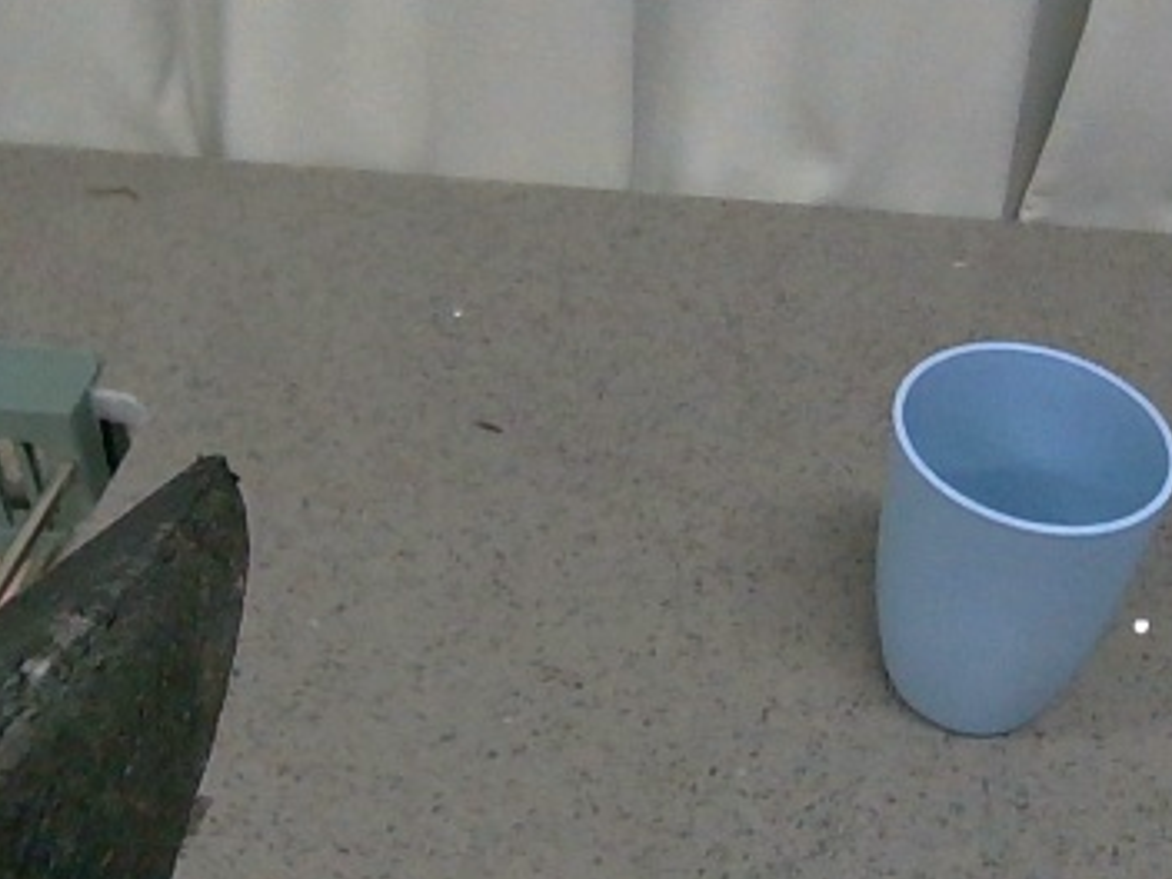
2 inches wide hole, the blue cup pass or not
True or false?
False
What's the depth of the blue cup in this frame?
13.4 inches
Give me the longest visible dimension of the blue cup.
4.7 inches
